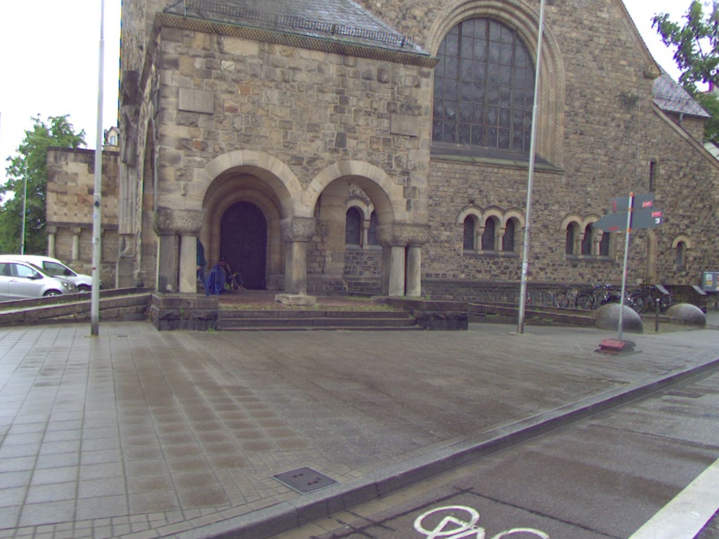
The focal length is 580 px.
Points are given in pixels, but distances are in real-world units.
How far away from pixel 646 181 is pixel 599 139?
3203 mm

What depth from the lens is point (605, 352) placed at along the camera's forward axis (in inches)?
452

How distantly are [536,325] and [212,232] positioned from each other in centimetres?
1024

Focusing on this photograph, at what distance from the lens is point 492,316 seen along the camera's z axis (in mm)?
16395

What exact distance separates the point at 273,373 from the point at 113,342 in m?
3.58

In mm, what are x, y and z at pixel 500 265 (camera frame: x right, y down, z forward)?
(5824, -157, 25395)

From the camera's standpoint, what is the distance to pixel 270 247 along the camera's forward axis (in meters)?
20.1

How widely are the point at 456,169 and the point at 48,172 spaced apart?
18.2 metres

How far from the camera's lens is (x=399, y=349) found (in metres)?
10.4

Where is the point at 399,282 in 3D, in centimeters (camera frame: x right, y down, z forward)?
(101, 32, 1537)

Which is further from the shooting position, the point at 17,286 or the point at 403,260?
the point at 17,286

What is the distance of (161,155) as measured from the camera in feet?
41.6

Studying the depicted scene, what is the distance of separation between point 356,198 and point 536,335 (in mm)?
10364

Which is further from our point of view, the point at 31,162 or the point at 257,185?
the point at 31,162

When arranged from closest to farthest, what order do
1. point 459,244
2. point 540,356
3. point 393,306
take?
1. point 540,356
2. point 393,306
3. point 459,244

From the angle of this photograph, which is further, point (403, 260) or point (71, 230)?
point (71, 230)

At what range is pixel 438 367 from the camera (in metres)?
8.63

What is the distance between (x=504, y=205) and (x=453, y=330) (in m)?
13.0

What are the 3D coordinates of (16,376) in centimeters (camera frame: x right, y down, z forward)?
(-419, 125, 660)

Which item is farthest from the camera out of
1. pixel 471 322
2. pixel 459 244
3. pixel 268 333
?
pixel 459 244

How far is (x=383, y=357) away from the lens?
9.39m

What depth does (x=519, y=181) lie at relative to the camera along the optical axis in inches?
1031

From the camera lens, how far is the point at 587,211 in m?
27.4
